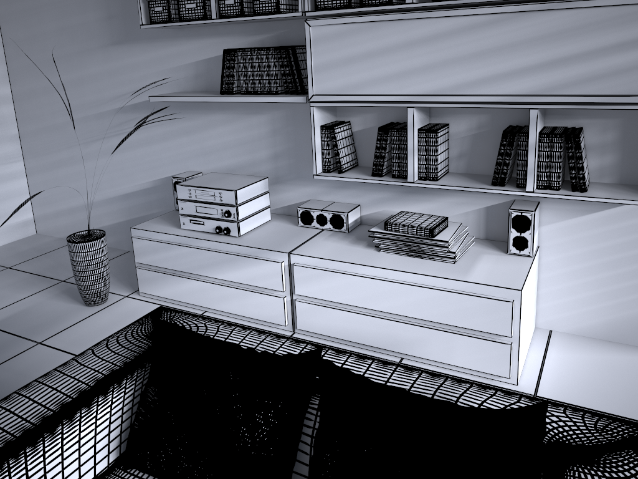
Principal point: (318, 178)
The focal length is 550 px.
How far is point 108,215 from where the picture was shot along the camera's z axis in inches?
168

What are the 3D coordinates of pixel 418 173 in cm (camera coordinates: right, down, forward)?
(50, -2, 273)

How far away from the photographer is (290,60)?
2.92m

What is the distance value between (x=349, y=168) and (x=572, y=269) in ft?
4.03

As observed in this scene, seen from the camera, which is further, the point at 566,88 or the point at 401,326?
the point at 401,326

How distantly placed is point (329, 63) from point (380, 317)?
1266mm

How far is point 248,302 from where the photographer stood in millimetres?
2995

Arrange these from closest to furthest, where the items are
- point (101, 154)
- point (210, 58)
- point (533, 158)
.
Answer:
point (533, 158) < point (210, 58) < point (101, 154)

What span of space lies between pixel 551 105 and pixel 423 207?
3.03 ft

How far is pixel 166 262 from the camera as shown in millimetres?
3234

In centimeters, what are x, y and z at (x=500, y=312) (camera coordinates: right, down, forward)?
(77, 57, 233)

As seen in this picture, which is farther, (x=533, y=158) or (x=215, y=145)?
(x=215, y=145)

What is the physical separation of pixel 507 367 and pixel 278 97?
172 centimetres

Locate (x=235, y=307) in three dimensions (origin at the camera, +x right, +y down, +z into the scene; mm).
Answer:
(-466, 719, 3052)

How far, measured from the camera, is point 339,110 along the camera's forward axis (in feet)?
10.1

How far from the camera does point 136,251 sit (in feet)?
11.0

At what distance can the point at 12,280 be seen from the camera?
378 centimetres

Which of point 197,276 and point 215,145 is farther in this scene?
point 215,145

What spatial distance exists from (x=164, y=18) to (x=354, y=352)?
7.00ft

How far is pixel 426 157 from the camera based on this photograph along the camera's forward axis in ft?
8.84

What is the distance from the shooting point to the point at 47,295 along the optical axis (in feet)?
11.5

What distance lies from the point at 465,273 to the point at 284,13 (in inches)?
62.5

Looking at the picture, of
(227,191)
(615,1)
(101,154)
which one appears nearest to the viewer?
(615,1)
